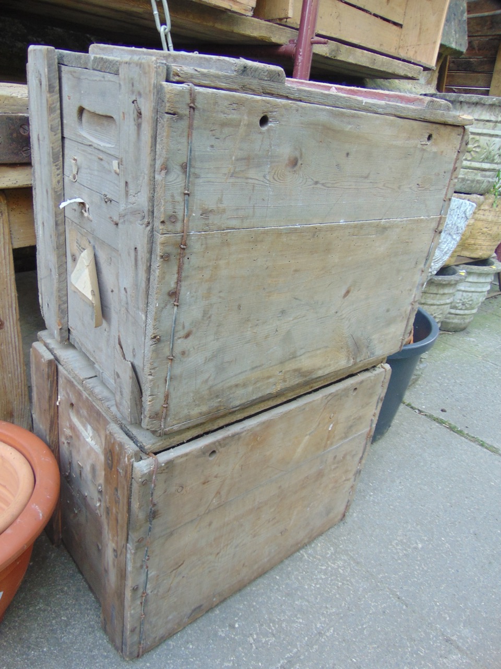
**From this vantage point, how far off is the decorative concrete urn at (441, 291)? No need to be exact.**
About 195 centimeters.

**Range to the bottom wooden crate at (197, 497)? No need to be exact.**
About 88 centimeters.

**The wooden plank at (135, 219) vs the torn cardboard tag at (87, 283), which is nearer the lens?**
The wooden plank.

**Along the viewing direction, how far away is the black plastic plant pot at (405, 369)? No need to be exact.**
About 137 centimeters.

**Can you estimate how far the decorative concrete urn at (441, 291) is from the black plastic plant pot at (405, 369)? No need to be exact.**
About 65 centimeters.

